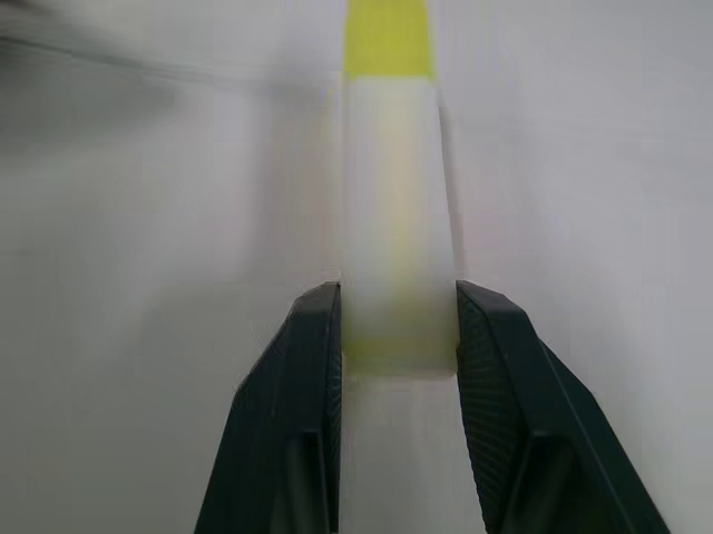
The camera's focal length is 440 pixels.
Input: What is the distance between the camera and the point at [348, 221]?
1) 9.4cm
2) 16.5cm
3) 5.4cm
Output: 1) 9.4cm
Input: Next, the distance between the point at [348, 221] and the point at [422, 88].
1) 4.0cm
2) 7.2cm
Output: 1) 4.0cm
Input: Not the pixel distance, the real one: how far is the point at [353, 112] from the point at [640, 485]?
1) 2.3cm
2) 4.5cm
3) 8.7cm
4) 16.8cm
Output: 3) 8.7cm
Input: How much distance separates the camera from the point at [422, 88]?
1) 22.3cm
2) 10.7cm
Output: 2) 10.7cm
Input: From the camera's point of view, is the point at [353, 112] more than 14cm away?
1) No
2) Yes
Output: 1) No
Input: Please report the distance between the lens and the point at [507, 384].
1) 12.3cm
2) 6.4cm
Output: 2) 6.4cm
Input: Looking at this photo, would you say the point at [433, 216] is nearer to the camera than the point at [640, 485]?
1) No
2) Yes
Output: 1) No
